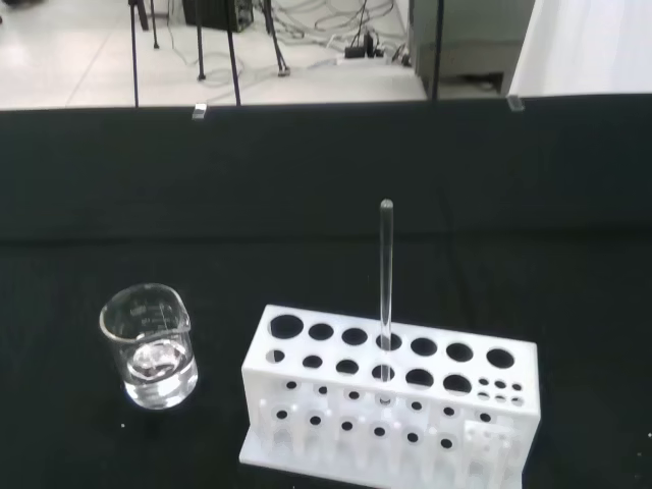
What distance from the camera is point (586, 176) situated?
32.48 inches

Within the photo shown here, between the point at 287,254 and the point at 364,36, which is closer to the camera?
the point at 287,254

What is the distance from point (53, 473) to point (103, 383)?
9.2 cm

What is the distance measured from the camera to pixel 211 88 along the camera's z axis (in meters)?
2.683

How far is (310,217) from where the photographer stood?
2.537 ft

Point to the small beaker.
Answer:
[149, 347]

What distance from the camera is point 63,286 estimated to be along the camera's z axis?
0.690 m

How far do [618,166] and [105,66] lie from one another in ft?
8.316

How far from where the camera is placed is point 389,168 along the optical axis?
85.0 cm

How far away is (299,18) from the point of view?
128.44 inches

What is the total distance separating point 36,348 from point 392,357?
36.5 centimetres

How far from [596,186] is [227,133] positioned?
0.518 metres

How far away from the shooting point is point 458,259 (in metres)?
0.709

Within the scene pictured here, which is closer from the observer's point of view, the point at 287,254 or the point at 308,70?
the point at 287,254

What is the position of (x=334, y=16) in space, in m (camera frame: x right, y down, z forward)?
(0.030, -1.200, 3.277)

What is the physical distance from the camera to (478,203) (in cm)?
78.7

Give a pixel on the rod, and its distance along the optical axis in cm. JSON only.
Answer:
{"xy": [386, 276], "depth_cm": 43.0}

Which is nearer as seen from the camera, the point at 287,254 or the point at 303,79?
the point at 287,254

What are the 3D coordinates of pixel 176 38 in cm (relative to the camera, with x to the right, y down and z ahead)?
(-74.6, -102.0, 307.6)
